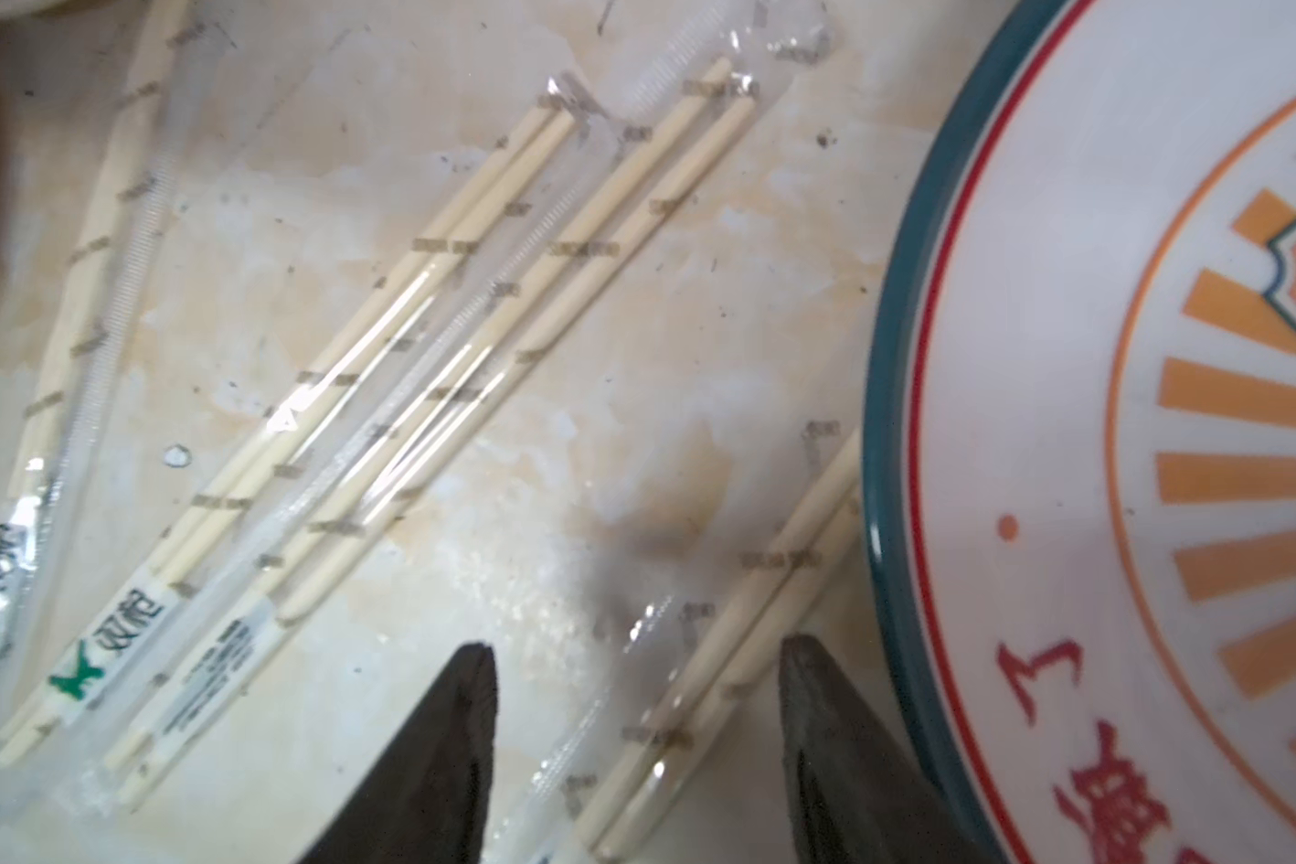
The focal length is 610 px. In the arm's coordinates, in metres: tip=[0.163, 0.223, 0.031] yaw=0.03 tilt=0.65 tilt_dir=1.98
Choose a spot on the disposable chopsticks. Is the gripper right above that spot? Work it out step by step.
Disposable chopsticks: pixel (746, 611)
Spot straight below the gripper: (667, 645)
Offset right in the picture ~ 0.015 m
Offset up in the picture ~ 0.007 m
Picture right, in the arm's axes = (cos(yaw), sin(yaw)) = (cos(0.03), sin(0.03)) = (1.000, 0.030)
Picture up, in the arm's axes = (-sin(yaw), cos(yaw)) = (-0.030, 1.000)
Move = offset right * picture right + offset up * picture up = 0.015 * (1.000, 0.030) + 0.007 * (-0.030, 1.000) = (0.015, 0.007) m
Target = tip + move = (0.163, 0.223) + (0.015, 0.007) = (0.178, 0.230) m
Distance to move = sqrt(0.015**2 + 0.007**2) = 0.017 m
Lined up (within 0.02 m)? 0.017 < 0.02, so yes
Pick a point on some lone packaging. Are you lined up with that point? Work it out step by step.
Lone packaging: pixel (595, 743)
Spot straight below the gripper: (667, 645)
Offset right in the picture ~ -0.014 m
Offset up in the picture ~ -0.019 m
Picture right, in the arm's axes = (cos(yaw), sin(yaw)) = (cos(0.03), sin(0.03)) = (1.000, 0.030)
Picture up, in the arm's axes = (-sin(yaw), cos(yaw)) = (-0.030, 1.000)
Move = offset right * picture right + offset up * picture up = -0.014 * (1.000, 0.030) + (-0.019) * (-0.030, 1.000) = (-0.013, -0.019) m
Target = tip + move = (0.163, 0.223) + (-0.013, -0.019) = (0.150, 0.204) m
Distance to move = sqrt((-0.013)**2 + (-0.019)**2) = 0.023 m
Lined up (within 0.02 m)? 0.023 >= 0.02, so no
